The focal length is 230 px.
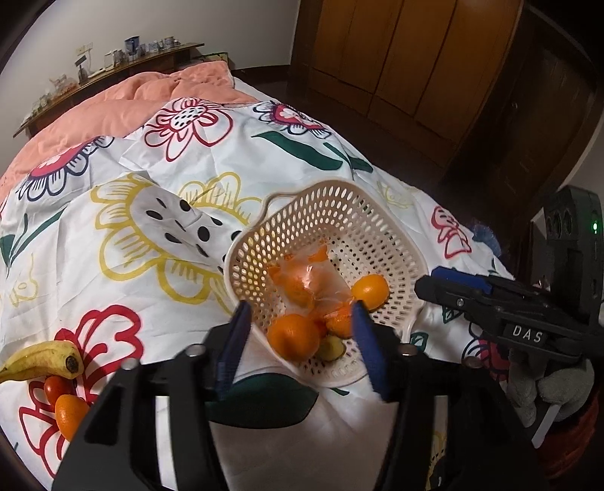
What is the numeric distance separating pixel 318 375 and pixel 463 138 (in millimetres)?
1628

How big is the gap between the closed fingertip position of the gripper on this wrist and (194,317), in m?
0.07

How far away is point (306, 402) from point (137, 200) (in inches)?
9.40

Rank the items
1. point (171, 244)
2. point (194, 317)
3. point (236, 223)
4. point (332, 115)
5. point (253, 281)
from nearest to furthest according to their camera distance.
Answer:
point (194, 317) < point (171, 244) < point (253, 281) < point (236, 223) < point (332, 115)

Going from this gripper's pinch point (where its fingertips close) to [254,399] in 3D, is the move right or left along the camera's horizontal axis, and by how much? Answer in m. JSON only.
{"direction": "left", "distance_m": 0.026}

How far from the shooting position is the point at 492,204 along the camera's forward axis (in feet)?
4.45

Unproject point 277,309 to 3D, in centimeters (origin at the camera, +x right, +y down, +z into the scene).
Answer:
(-2.3, 6.4, 23.6)

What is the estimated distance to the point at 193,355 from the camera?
67 mm

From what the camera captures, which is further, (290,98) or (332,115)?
(290,98)

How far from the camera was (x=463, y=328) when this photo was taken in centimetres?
22.3

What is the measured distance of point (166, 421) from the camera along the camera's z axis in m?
0.09

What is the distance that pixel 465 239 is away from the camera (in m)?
0.37

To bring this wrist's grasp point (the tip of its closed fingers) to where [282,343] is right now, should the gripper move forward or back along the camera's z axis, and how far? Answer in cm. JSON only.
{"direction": "forward", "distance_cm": 4.6}

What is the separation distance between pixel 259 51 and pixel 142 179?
10.386 feet

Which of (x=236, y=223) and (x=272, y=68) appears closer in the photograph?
(x=236, y=223)

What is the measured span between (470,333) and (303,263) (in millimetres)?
232

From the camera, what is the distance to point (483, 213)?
1.41 meters

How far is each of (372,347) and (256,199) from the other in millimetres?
246

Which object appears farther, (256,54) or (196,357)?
(256,54)

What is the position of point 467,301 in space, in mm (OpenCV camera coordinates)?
(107, 34, 117)

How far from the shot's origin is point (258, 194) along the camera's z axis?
0.963ft

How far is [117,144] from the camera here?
290mm

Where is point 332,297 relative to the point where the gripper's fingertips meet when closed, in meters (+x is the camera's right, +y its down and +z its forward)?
(0.032, 0.012, 0.087)

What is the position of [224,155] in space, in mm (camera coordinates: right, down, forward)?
(-116, -143, 327)

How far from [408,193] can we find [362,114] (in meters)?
1.66

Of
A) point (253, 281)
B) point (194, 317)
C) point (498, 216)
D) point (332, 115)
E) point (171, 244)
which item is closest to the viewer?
point (194, 317)

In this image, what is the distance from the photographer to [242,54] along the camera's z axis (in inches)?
82.91
